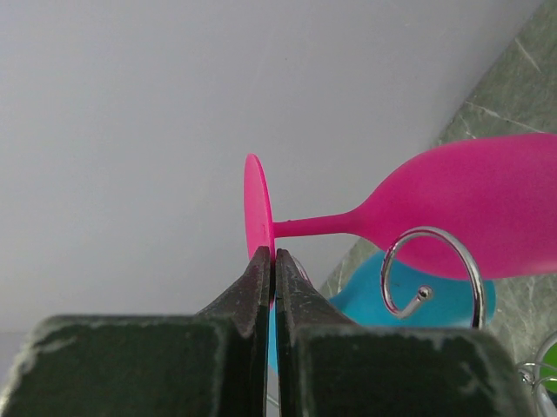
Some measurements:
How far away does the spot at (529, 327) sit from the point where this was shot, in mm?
383 millimeters
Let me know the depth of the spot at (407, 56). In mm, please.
425 millimeters
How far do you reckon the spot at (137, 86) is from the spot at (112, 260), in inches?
11.0 inches
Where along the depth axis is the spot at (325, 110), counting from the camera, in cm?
44.8 centimeters
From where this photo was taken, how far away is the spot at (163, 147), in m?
0.418 meters
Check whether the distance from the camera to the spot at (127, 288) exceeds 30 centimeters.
yes
